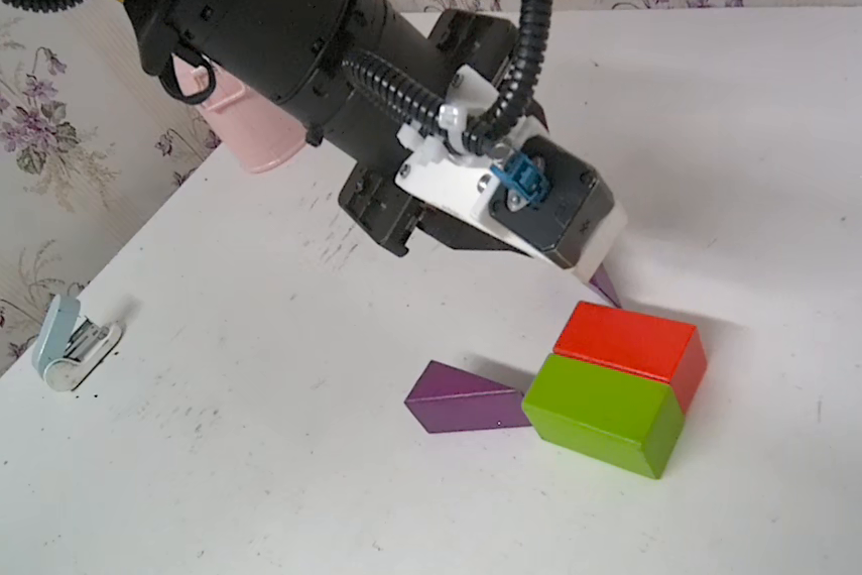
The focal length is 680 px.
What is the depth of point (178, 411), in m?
0.47
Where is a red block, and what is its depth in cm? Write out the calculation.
Position in the image: (631, 342)
Endpoints: (573, 315), (702, 376)
Size in pixels = √((702 - 573)² + (376 - 315)²) = 143 px
Real size ≈ 6.3 cm
Depth = focal length · real size / size in pixels = 680 · 6.3 / 143 = 30.0 cm
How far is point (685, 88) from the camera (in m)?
0.43
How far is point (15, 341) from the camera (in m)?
0.68
